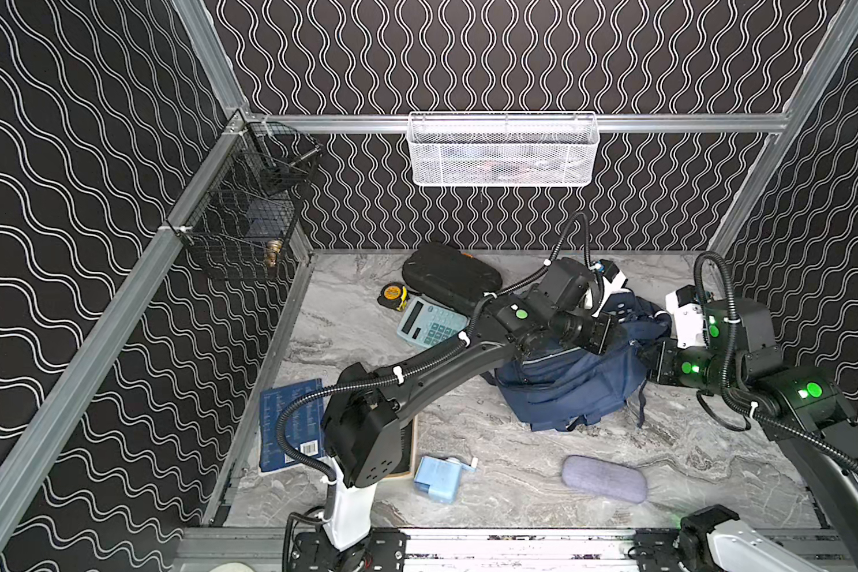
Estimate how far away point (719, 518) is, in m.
0.676
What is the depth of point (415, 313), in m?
1.055
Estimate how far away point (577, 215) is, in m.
0.612
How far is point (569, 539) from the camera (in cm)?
78.8
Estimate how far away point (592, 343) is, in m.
0.679
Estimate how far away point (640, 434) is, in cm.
90.4
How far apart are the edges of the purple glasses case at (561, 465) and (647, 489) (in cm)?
16.6
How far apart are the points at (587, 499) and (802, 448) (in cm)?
46.8
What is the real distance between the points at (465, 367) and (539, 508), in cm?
44.9
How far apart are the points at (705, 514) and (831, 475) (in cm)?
31.4
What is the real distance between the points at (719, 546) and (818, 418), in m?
0.310
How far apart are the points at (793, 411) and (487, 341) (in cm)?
33.4
